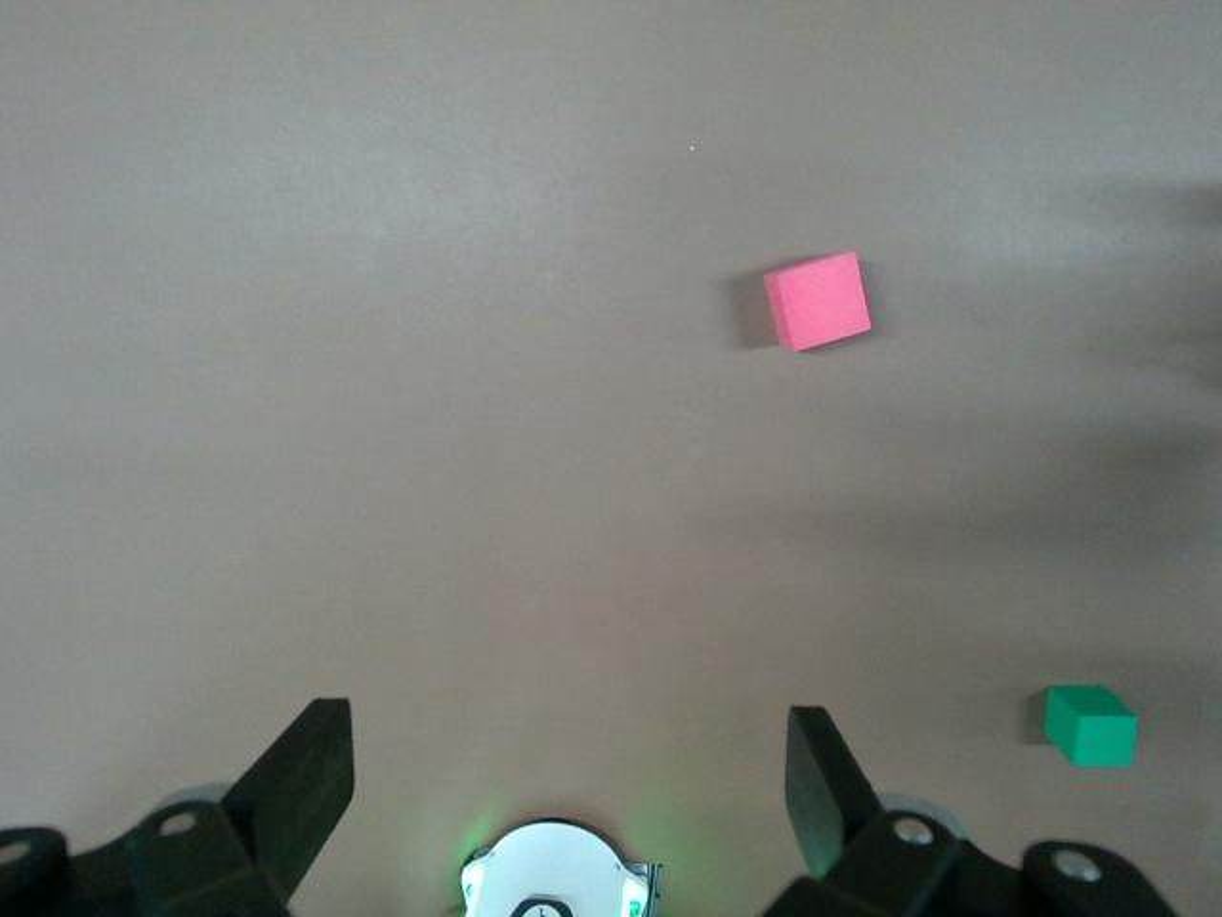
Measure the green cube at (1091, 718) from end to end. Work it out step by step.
True size ≈ 6.9 cm
Edge pixels: (1091, 686), (1091, 767)
Size in the image = 767 − 686 = 81 px
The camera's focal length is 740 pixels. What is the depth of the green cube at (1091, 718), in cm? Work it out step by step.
Distance from the camera = focal length × true size / size in the image = 740 × 6.9 / 81 = 63.0 cm
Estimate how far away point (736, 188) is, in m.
0.59
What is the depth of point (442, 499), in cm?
66.0
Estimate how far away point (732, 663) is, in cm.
68.6
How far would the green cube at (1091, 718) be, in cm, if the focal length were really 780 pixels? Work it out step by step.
Distance from the camera = focal length × true size / size in the image = 780 × 6.9 / 81 = 66.4 cm
